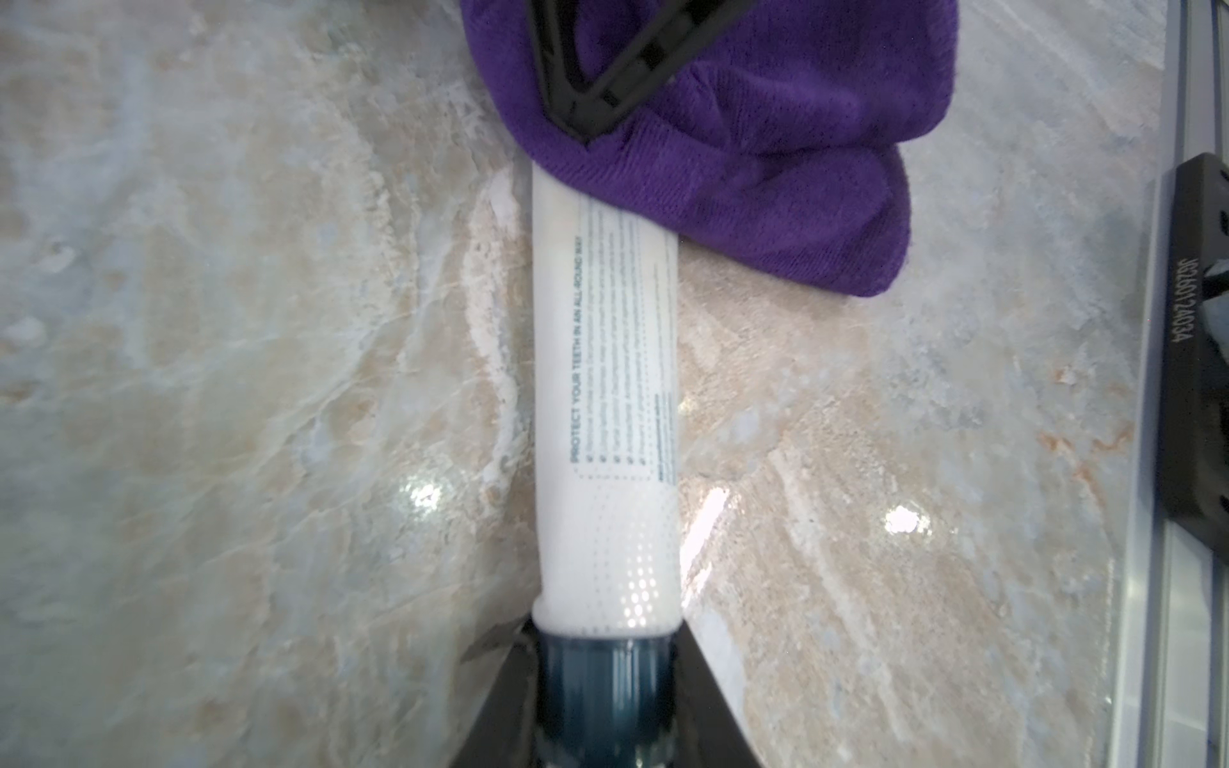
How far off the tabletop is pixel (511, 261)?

0.0 cm

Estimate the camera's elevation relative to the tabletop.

11.0 cm

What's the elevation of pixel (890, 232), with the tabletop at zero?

1.8 cm

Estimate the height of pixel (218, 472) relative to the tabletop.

0.0 cm

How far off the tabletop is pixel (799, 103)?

2.9 cm

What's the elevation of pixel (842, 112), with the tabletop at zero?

2.9 cm

